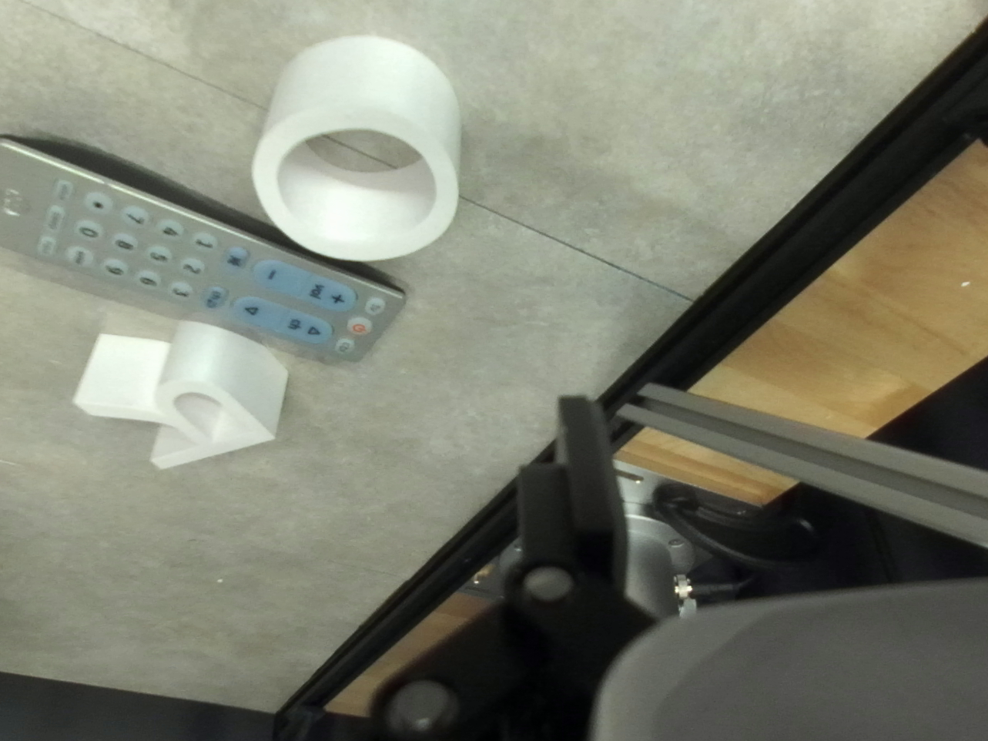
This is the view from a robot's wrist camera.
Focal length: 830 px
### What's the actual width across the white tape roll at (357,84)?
I'd estimate 6.2 cm.

